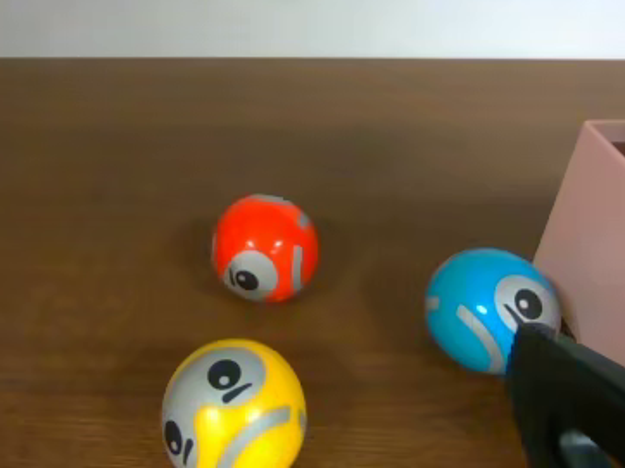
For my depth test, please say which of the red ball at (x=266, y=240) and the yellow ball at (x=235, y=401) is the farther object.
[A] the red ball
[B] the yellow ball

A

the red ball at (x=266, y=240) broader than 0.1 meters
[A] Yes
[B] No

B

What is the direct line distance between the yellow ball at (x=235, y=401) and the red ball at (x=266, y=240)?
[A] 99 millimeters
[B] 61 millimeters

A

